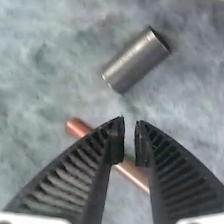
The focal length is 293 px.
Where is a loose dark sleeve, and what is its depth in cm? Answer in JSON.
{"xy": [135, 60], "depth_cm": 14.5}
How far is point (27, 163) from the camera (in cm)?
17.7
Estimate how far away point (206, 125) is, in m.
0.15
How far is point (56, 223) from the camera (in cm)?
7.4
